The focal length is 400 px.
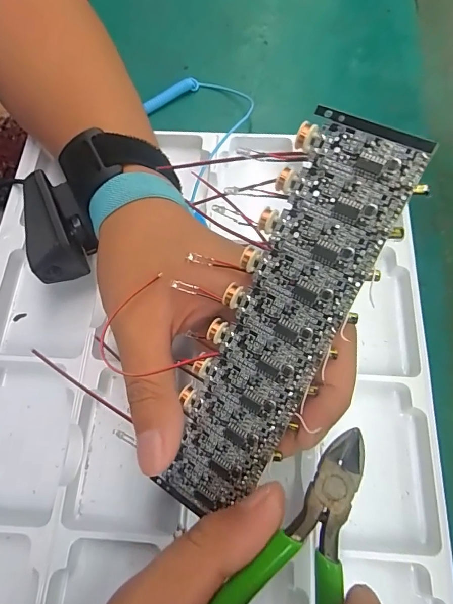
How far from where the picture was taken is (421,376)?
23.1cm

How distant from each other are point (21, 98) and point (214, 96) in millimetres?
150

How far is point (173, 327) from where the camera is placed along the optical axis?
0.173 m

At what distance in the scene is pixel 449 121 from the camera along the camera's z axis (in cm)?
32.2

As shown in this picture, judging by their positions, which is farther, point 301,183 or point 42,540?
point 42,540

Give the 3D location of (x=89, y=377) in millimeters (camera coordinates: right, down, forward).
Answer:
(-81, 45, 236)

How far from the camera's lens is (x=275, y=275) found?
0.150 m

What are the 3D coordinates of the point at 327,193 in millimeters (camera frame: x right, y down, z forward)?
(36, -38, 140)

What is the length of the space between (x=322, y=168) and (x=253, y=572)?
13.8 centimetres

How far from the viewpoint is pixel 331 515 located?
0.422ft

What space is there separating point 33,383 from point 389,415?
0.218 m

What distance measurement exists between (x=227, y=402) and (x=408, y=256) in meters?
0.167

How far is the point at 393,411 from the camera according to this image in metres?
0.236

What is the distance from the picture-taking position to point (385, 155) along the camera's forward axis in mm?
132

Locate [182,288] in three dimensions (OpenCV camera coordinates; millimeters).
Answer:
(-18, -6, 164)

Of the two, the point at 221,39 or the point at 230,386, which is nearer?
the point at 230,386

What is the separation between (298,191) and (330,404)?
0.079m

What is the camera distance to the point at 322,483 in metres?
0.131

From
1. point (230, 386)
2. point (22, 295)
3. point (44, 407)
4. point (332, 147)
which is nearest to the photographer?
point (332, 147)

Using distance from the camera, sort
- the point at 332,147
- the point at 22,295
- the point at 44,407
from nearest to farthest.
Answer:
the point at 332,147 → the point at 44,407 → the point at 22,295

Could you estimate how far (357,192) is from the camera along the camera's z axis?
0.446ft

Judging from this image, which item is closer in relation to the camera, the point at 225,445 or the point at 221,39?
the point at 225,445

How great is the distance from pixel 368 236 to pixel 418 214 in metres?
0.181
